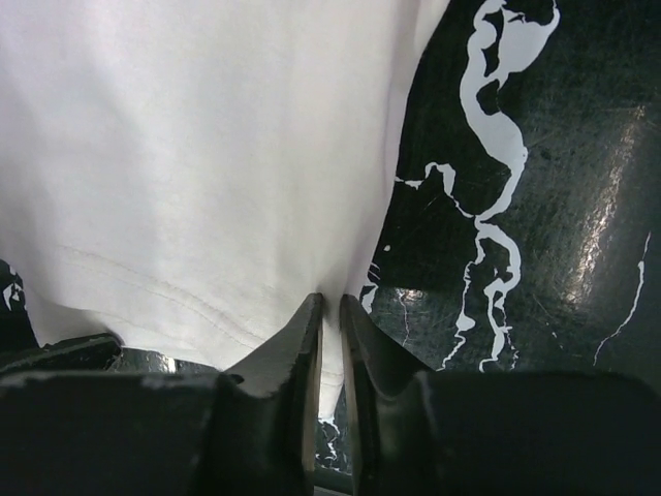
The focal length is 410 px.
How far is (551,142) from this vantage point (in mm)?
127

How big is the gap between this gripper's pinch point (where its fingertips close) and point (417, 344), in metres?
0.044

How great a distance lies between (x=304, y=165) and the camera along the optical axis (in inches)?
5.20

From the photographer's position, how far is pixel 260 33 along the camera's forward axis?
0.119 metres

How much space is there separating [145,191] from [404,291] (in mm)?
105

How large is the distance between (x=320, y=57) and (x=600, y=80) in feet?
0.272

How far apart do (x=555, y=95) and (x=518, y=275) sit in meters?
0.061

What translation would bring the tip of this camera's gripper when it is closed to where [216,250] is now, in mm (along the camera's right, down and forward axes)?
(-43, -20, 5)

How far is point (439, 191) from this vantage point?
141 millimetres

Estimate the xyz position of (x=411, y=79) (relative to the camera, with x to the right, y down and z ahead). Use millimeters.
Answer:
(24, -53, 123)

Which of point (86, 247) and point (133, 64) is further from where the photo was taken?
point (86, 247)

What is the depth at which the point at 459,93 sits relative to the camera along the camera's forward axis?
0.127 metres

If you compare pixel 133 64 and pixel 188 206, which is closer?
pixel 133 64

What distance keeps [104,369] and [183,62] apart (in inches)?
5.42

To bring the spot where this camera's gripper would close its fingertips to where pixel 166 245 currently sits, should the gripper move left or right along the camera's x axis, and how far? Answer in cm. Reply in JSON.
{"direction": "left", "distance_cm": 6.4}

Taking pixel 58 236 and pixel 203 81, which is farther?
pixel 58 236

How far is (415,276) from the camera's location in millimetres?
155

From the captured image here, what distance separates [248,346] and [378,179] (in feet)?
0.284

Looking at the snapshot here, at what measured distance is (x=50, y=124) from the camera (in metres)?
0.141

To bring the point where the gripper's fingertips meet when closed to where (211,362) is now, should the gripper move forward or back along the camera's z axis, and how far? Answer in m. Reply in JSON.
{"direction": "forward", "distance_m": 0.029}

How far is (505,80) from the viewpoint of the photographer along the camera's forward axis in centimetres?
12.3

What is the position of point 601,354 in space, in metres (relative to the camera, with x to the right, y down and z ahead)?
(0.101, 0.039, 0.152)

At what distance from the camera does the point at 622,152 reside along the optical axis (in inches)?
4.90

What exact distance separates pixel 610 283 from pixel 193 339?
163mm

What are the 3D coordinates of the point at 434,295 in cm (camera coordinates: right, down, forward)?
(3.9, 1.6, 15.7)
